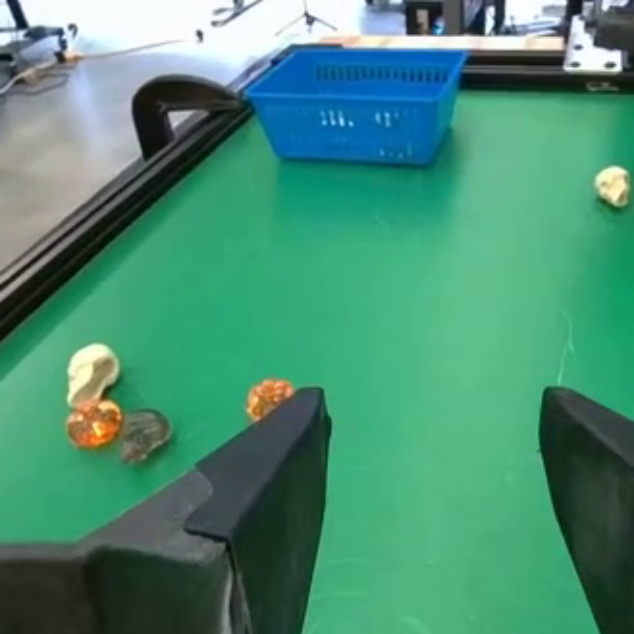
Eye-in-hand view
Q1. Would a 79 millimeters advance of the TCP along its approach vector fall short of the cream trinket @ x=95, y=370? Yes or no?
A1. Yes.

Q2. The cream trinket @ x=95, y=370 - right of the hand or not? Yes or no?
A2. No.

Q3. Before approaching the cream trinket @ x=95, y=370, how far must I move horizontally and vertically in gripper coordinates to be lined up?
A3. Left: 144 millimeters, then down: 72 millimeters.

